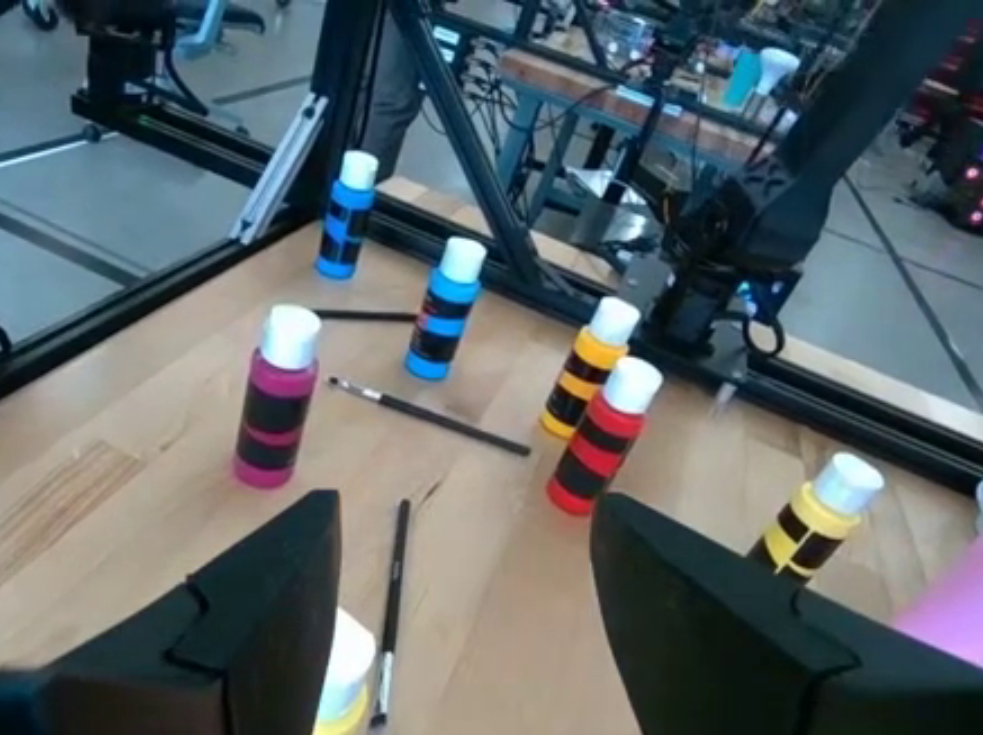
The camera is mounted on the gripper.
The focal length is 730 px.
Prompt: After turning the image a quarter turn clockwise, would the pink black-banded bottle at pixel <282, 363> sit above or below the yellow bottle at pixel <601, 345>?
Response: Above.

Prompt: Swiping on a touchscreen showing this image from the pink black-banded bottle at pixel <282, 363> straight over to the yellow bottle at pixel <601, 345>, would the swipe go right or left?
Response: Right.

